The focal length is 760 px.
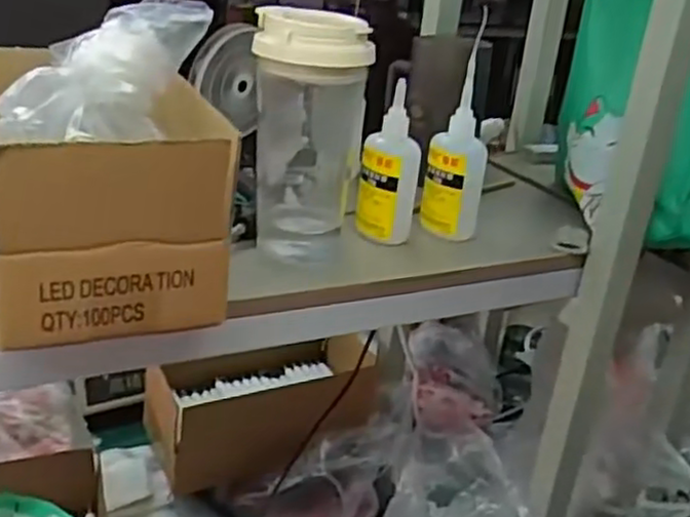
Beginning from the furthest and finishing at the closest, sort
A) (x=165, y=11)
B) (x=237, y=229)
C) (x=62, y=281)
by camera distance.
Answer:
(x=237, y=229)
(x=165, y=11)
(x=62, y=281)

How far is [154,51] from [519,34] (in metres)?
0.635

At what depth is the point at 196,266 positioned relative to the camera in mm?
474

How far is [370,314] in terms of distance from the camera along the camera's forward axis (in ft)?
2.208

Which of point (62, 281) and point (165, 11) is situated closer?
point (62, 281)

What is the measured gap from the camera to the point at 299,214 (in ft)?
2.055

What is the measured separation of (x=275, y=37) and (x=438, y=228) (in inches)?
9.01

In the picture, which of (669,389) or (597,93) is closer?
(597,93)

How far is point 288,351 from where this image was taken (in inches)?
42.05

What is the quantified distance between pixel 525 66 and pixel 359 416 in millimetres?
515

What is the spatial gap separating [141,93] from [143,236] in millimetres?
148

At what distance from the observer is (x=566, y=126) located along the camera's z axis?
31.76 inches

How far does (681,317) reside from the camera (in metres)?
0.844

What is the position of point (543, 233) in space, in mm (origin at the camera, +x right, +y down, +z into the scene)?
(216, -27, 827)

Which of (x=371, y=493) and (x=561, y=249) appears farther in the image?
(x=371, y=493)

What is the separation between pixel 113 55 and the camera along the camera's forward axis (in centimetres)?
53.4

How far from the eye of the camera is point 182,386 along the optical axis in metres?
0.991

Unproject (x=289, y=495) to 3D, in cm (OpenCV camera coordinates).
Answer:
(-6.4, 27.3, 87.1)

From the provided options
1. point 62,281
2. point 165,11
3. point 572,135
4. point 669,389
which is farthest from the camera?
point 669,389

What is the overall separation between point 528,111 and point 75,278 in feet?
2.450

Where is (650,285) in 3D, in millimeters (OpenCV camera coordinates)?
(354, 31, 885)

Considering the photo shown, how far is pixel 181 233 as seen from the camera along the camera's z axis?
1.504 feet

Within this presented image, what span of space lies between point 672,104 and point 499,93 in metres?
0.467
